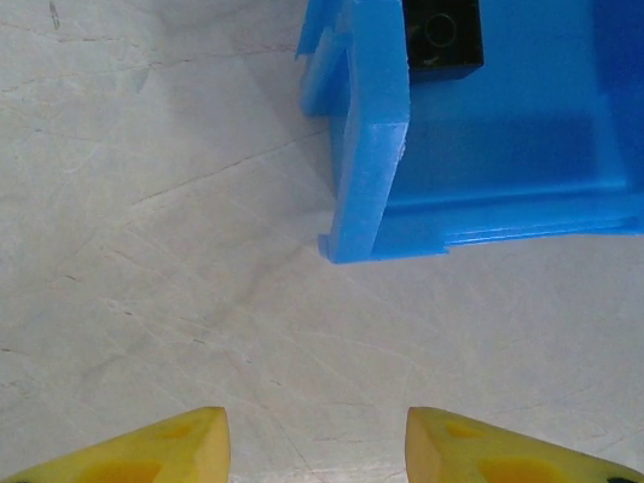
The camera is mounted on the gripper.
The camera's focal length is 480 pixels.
Seen from the camera, the spot at pixel <284, 158> lies at a depth of 20.8 cm.
Of the two, the spot at pixel <289, 476> and the spot at pixel <161, 477>, the farther is the spot at pixel <289, 476>.
The estimated distance from the spot at pixel <250, 163> to the spot at pixel <7, 452> is 16.2 cm.
